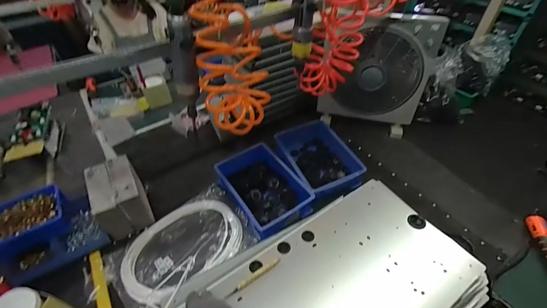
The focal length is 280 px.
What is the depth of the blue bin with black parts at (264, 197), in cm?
89.4
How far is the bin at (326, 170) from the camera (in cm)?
97.3
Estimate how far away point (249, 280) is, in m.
0.574
